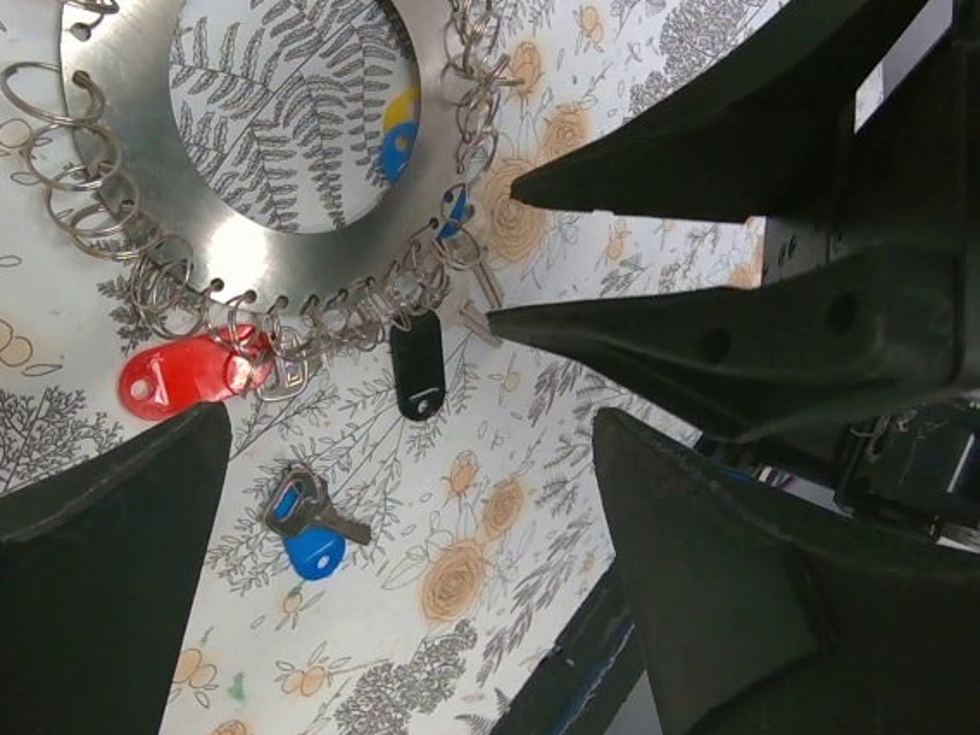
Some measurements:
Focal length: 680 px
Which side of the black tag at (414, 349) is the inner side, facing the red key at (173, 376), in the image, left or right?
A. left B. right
A.
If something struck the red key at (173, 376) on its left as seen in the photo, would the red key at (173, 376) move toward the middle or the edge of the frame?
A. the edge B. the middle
B.
